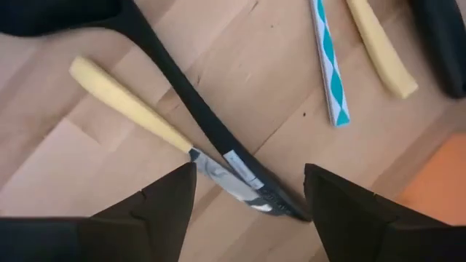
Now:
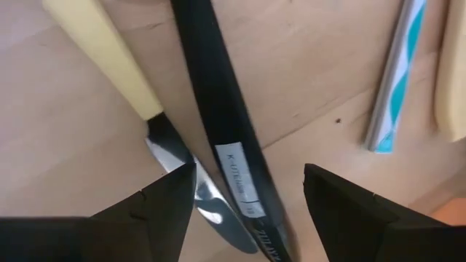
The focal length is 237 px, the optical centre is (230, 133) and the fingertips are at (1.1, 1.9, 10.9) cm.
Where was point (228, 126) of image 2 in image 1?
[225, 143]
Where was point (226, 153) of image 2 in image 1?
[229, 157]
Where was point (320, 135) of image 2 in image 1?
[295, 126]
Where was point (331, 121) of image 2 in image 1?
[300, 115]
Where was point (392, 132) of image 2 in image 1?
[343, 110]
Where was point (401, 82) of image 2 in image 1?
[334, 77]
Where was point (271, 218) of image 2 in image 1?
[268, 186]
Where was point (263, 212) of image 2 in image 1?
[262, 183]
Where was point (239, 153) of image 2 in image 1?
[235, 155]
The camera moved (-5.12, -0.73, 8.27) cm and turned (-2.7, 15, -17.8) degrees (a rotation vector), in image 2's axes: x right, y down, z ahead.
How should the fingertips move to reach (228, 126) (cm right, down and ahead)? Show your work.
Same point in image 1: (225, 143)
Lens distortion: small
With the camera's turn undone = (225, 143) rotated by (2.7, -15, 17.8) degrees = (161, 120)
Shift in x = 161 - 228 = -67 px
Pixels from centre = 161 - 230 = -69 px
Depth = (focal length × move right - pixels from centre × move ahead) / shift = (237 × (-5.12) - (-69) × 8.27) / (-67) = (-1213.44 - (-570.63)) / (-67) = -642.81 / (-67) = 9.6 cm
Right of the camera = (x - centre x) × depth / focal length = (228 - 230) × 9.6 / 237 = -0.1 cm
Down from the camera = (y - centre y) × depth / focal length = (126 - 133) × 9.6 / 237 = -0.3 cm
Offset = (right, down, depth) - fingertips = (-0.1, -0.3, 9.6) - (1.1, 1.9, 10.9) = (-1.2, -2.2, -1.3) cm
Between the fingers? no
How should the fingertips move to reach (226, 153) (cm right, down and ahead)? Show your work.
Same point in image 1: (229, 157)
Lens distortion: small
With the camera's turn undone = (229, 157) rotated by (2.7, -15, 17.8) degrees = (161, 135)
Shift in x = 161 - 226 = -65 px
Pixels from centre = 161 - 230 = -69 px
Depth = (focal length × move right - pixels from centre × move ahead) / shift = (237 × (-5.12) - (-69) × 8.27) / (-65) = (-1213.44 - (-570.63)) / (-65) = -642.81 / (-65) = 9.9 cm
Right of the camera = (x - centre x) × depth / focal length = (226 - 230) × 9.9 / 237 = -0.2 cm
Down from the camera = (y - centre y) × depth / focal length = (153 - 133) × 9.9 / 237 = 0.8 cm
Offset = (right, down, depth) - fingertips = (-0.2, 0.8, 9.9) - (1.1, 1.9, 10.9) = (-1.3, -1.1, -1.0) cm
Between the fingers? maybe
